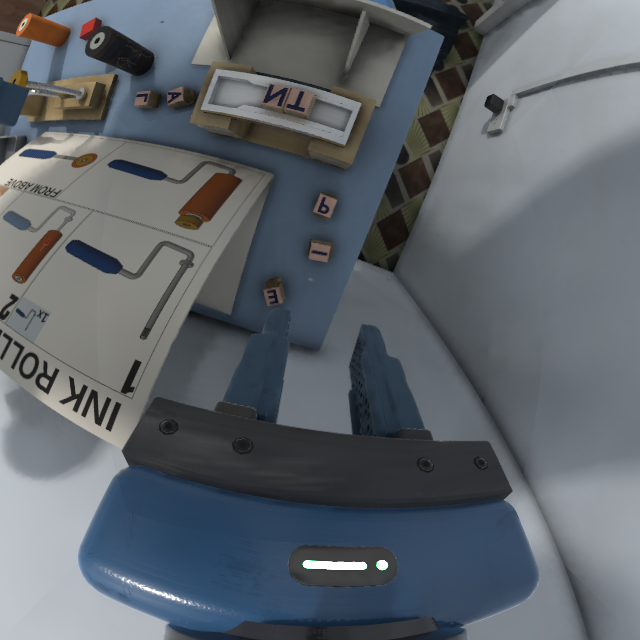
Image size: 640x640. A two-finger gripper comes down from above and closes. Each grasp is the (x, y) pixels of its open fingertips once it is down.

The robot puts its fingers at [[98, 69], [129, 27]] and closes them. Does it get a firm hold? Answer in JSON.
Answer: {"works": true}

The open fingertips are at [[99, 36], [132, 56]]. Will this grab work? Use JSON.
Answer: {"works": true}

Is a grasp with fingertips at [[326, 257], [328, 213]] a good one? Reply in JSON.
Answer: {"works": false, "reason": "blocked"}

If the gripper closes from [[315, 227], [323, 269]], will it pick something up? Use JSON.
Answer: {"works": true}

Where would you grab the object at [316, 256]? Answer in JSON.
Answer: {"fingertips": [[301, 245], [337, 251]]}

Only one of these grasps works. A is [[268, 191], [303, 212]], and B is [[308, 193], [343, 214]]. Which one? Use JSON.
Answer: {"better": "B", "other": "misses"}

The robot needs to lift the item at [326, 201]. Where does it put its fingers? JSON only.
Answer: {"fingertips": [[308, 198], [341, 211]]}

